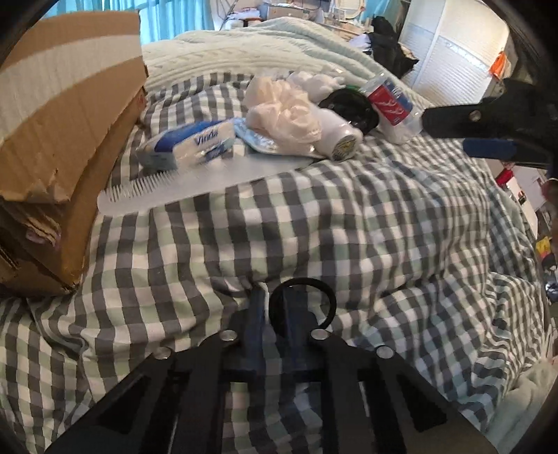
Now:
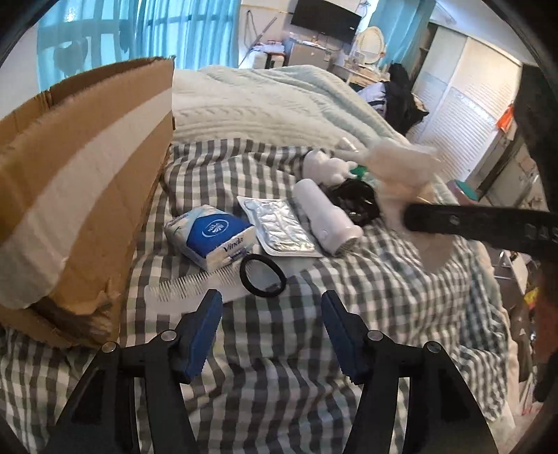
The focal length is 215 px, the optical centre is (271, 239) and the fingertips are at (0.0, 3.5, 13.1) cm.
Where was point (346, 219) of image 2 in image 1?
[338, 118]
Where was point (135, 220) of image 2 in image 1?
[99, 138]
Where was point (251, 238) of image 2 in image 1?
[228, 133]
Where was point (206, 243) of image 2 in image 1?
[175, 140]
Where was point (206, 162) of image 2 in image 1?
[183, 97]
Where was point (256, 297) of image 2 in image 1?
[239, 189]
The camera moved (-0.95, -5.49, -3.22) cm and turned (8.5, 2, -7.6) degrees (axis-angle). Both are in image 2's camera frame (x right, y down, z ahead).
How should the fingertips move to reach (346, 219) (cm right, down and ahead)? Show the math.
In image 1: (338, 118)
Lens distortion: too large to triangulate
Estimated depth ≈ 22.2 cm
Right of the camera ≈ 8.2 cm
Down from the camera ≈ -2.1 cm
From the fingertips = (right, down, depth) - fingertips = (8.2, -2.1, 22.2) - (0.0, 3.5, 13.1) = (8.2, -5.6, 9.1) cm
If I closed now, would that point be between the fingertips? no
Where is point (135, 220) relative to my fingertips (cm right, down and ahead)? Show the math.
In image 1: (99, 138)
Lens distortion: too large to triangulate
Estimated depth ≈ 13.8 cm
Right of the camera ≈ -10.2 cm
Down from the camera ≈ -1.4 cm
From the fingertips = (right, down, depth) - fingertips = (-10.2, -1.4, 13.8) - (0.0, 3.5, 13.1) = (-10.2, -4.9, 0.7) cm
If I closed now, would that point be between the fingertips? no
